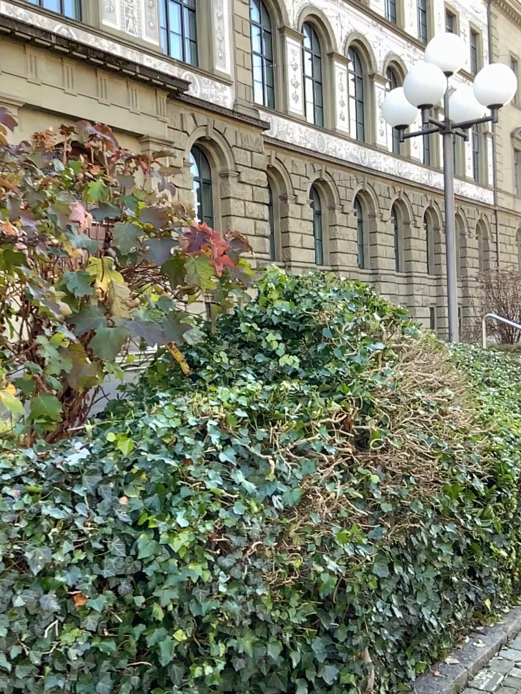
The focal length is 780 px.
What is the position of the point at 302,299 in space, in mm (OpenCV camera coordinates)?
(219, -244, 4030)

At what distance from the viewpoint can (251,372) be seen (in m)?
3.42

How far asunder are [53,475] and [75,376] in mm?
596

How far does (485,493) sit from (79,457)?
282 cm

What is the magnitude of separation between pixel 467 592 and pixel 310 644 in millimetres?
1473

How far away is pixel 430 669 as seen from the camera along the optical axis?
12.1 ft

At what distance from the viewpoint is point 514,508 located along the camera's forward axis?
4787mm

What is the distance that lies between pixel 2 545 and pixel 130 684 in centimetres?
58

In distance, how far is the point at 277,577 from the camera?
2789mm

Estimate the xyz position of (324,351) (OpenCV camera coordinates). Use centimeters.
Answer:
(31, 2, 378)

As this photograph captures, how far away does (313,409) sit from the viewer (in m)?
3.16

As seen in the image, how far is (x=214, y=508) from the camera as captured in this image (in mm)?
2616

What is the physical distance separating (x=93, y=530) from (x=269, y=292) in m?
2.01

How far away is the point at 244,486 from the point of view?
2748mm

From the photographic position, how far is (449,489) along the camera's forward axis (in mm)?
3925

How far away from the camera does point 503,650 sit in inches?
155

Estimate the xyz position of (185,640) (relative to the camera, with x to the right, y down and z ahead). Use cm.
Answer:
(-23, 92, 242)
